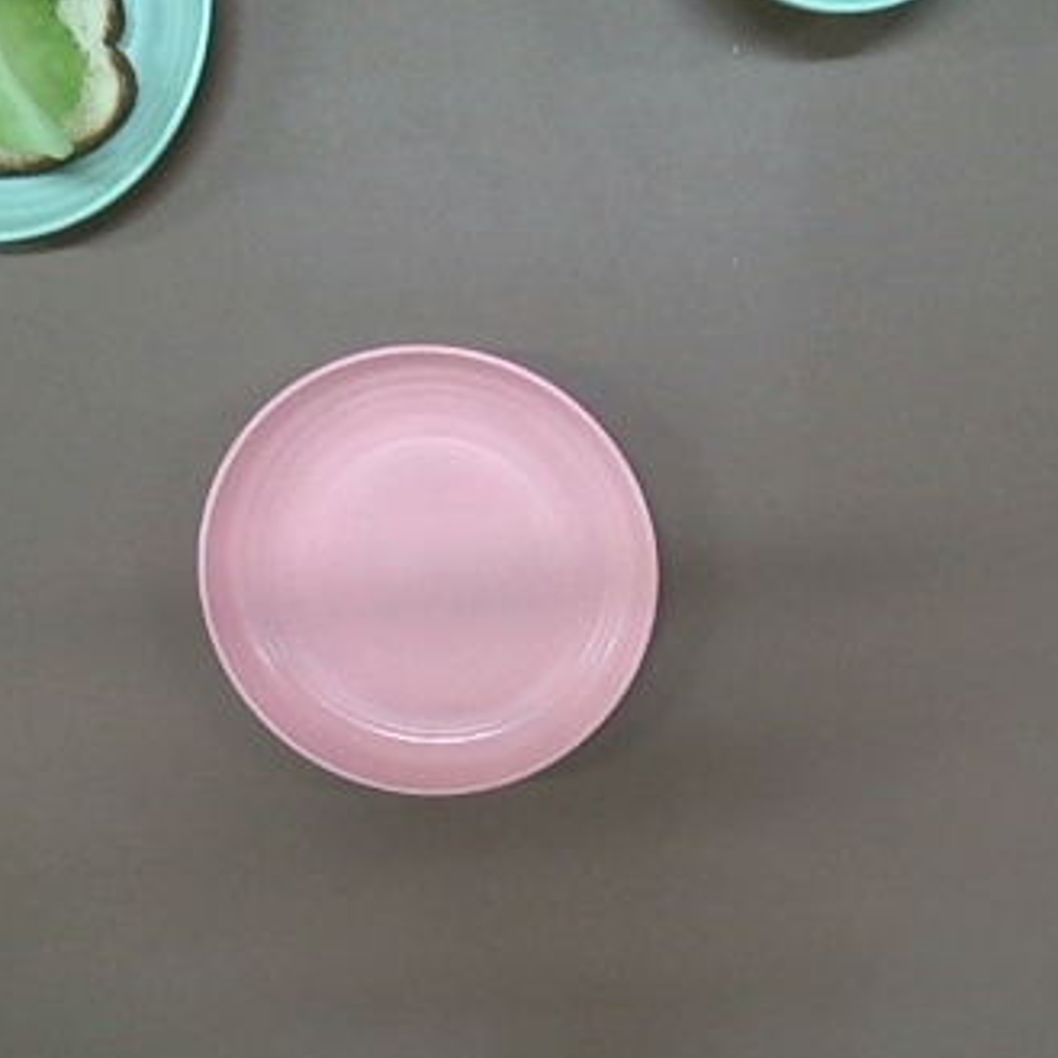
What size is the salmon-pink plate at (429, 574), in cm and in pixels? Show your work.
True size ≈ 19.9 cm
Edge pixels: (197, 570), (660, 570)
Size in the image = 660 − 197 = 463 px
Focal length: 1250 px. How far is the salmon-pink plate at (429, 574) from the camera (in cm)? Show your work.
Depth = focal length × true size / size in the image = 1250 × 19.9 / 463 = 53.7 cm
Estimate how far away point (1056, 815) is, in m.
0.591
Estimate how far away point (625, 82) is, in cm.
50.5
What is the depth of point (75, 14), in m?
0.484
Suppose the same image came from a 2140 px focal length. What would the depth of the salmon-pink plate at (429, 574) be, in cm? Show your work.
Depth = focal length × true size / size in the image = 2140 × 19.9 / 463 = 92.0 cm
